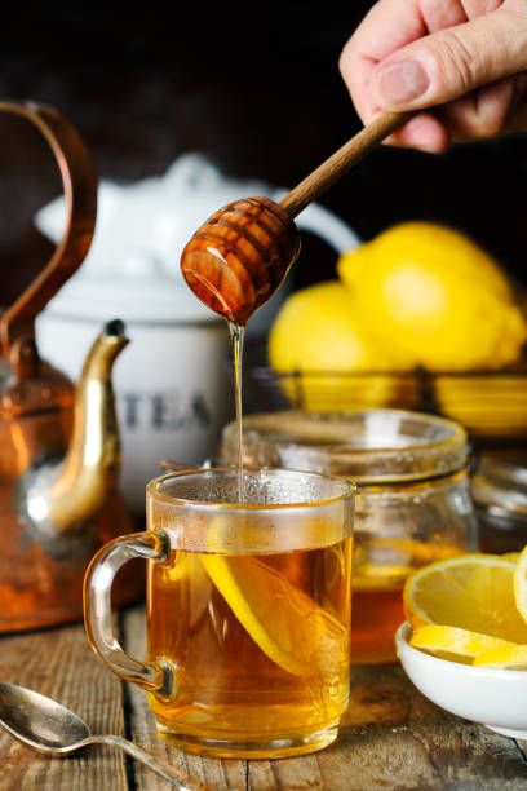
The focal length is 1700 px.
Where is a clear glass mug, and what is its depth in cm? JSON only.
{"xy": [239, 609], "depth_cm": 55.3}
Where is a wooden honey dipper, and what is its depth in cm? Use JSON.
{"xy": [264, 234], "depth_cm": 56.3}
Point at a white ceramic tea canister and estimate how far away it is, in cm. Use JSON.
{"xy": [158, 312], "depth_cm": 79.1}
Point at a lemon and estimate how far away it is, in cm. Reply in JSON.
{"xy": [279, 615], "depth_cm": 55.6}
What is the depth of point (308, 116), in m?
0.954
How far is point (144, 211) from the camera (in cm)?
85.6
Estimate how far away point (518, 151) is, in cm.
97.4
